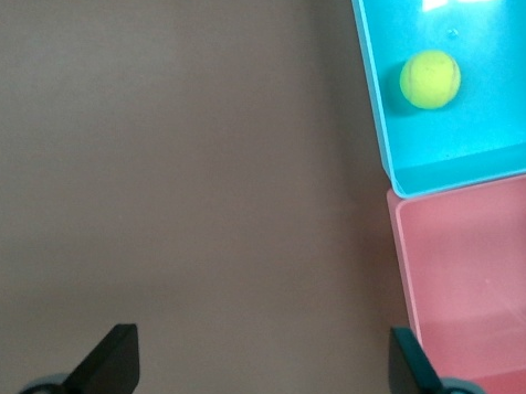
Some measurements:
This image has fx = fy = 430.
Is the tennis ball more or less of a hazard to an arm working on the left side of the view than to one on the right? Less.
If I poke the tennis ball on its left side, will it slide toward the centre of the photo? No.
